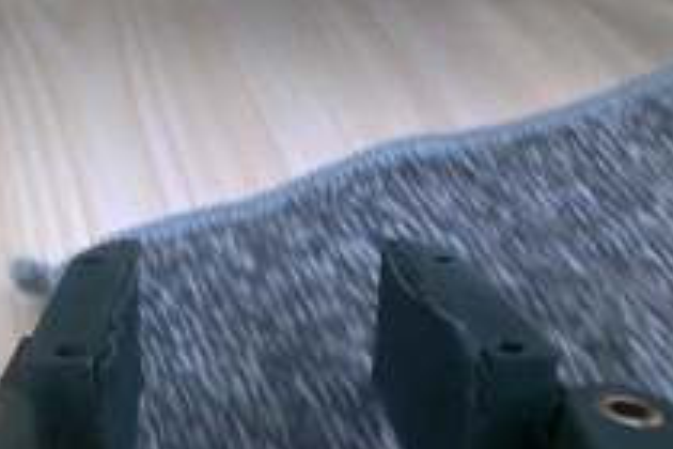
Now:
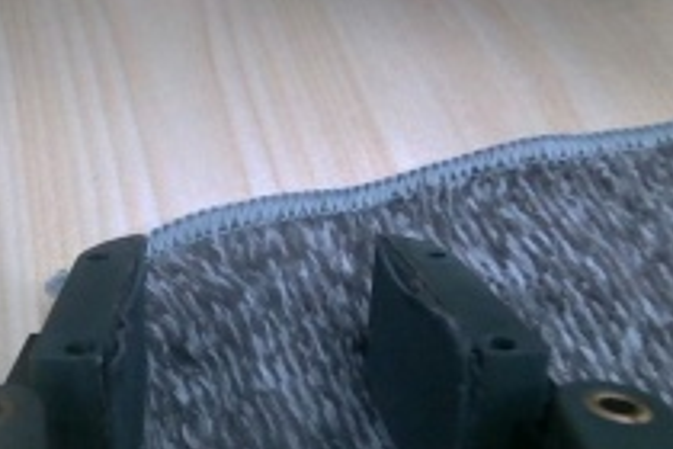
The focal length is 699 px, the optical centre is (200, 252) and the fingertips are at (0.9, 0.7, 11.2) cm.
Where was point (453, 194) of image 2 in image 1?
[337, 193]
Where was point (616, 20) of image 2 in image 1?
[482, 35]
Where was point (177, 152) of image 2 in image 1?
[104, 181]
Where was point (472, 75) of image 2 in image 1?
[361, 94]
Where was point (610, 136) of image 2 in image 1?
[473, 133]
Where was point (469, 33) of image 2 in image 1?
[357, 57]
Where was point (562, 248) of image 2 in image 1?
[430, 231]
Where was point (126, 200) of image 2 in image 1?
[62, 226]
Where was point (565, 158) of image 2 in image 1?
[433, 154]
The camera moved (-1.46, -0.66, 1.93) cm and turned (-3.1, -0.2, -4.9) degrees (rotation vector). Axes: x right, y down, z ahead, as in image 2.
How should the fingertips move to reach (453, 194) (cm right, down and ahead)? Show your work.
Same point in image 1: (337, 193)
Lens distortion: small
Corrected for the turn = (337, 193) rotated by (3.1, 0.2, 4.9) degrees = (347, 167)
Disparity in x = 347 - 453 = -106 px
Pixels from centre = 347 - 200 = 147 px
Depth = (focal length · move right - pixels from centre · move ahead) / disparity = (699 · (-1.46) - 147 · 1.93) / (-106) = (-1020.54 - 283.71) / (-106) = -1304.25 / (-106) = 12.3 cm
Right of the camera = (x - centre x) · depth / focal length = (453 - 200) · 12.3 / 699 = 4.5 cm
Down from the camera = (y - centre y) · depth / focal length = (194 - 252) · 12.3 / 699 = -1.0 cm
Offset = (right, down, depth) - fingertips = (4.5, -1.0, 12.3) - (0.9, 0.7, 11.2) = (3.6, -1.7, 1.1) cm
Between the fingers? no
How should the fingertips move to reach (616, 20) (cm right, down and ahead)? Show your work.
Same point in image 1: (482, 35)
Lens distortion: small
Corrected for the turn = (482, 35) rotated by (3.1, 0.2, 4.9) degrees = (509, 18)
Disparity in x = 509 - 616 = -107 px
Pixels from centre = 509 - 200 = 309 px
Depth = (focal length · move right - pixels from centre · move ahead) / disparity = (699 · (-1.46) - 309 · 1.93) / (-107) = (-1020.54 - 596.37) / (-107) = -1616.91 / (-107) = 15.1 cm
Right of the camera = (x - centre x) · depth / focal length = (616 - 200) · 15.1 / 699 = 9.0 cm
Down from the camera = (y - centre y) · depth / focal length = (20 - 252) · 15.1 / 699 = -5.0 cm
Offset = (right, down, depth) - fingertips = (9.0, -5.0, 15.1) - (0.9, 0.7, 11.2) = (8.1, -5.7, 3.9) cm
Between the fingers? no
